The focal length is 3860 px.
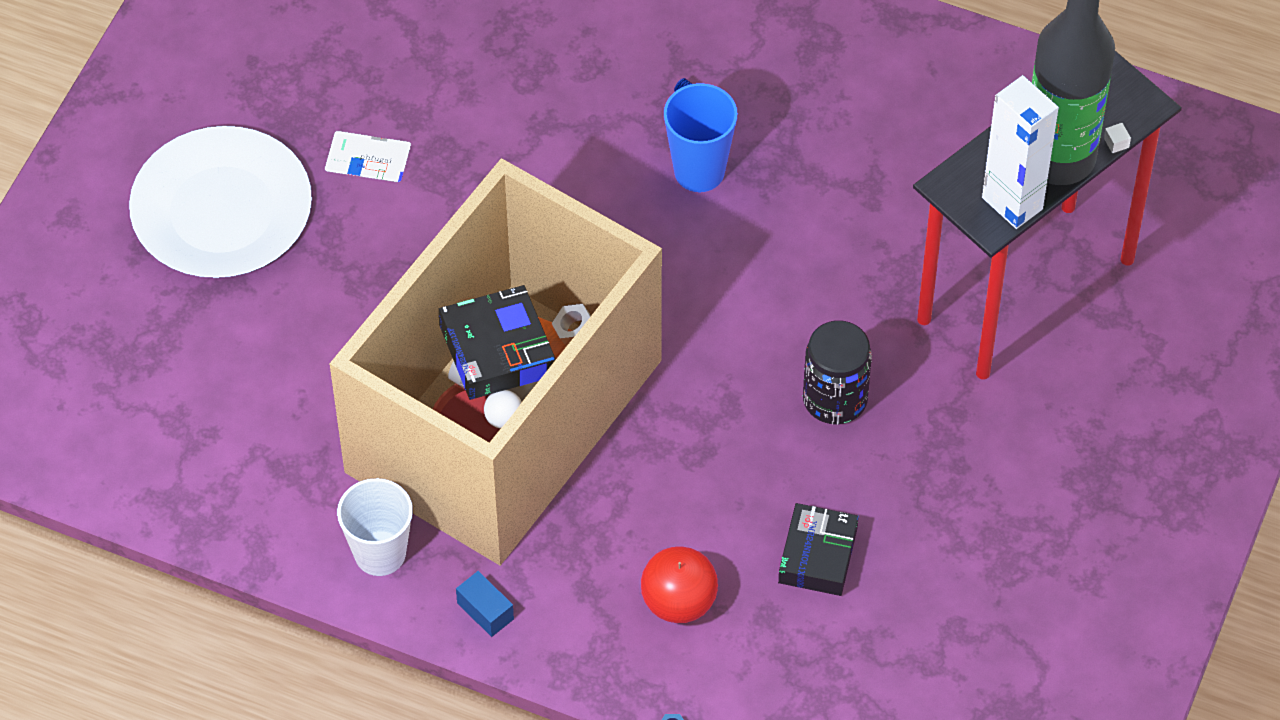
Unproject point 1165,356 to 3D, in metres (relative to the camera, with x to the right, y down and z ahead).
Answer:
(0.562, -0.004, 4.131)

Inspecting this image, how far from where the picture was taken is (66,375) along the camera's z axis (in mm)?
4122

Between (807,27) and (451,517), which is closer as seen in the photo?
(451,517)

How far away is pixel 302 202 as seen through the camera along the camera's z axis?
4.21 meters

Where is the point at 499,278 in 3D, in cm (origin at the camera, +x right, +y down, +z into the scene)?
(-15.0, -8.7, 413.2)

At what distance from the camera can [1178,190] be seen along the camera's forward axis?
4.24 metres

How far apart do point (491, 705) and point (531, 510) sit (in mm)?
650

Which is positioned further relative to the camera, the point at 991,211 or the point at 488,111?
the point at 488,111

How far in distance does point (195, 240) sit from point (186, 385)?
0.597 feet

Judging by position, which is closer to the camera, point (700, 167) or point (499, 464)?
point (499, 464)

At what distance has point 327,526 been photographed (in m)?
4.03

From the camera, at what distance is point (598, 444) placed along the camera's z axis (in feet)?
13.37

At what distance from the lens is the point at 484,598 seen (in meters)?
3.94

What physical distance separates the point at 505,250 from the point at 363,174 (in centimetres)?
23.7

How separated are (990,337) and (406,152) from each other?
2.284 ft

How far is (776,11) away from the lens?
437.0 cm

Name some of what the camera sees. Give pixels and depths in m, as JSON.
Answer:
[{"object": "box", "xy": [818, 549], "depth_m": 3.975}, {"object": "block", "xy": [484, 604], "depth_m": 3.940}]

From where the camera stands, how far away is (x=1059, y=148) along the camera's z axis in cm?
386.1
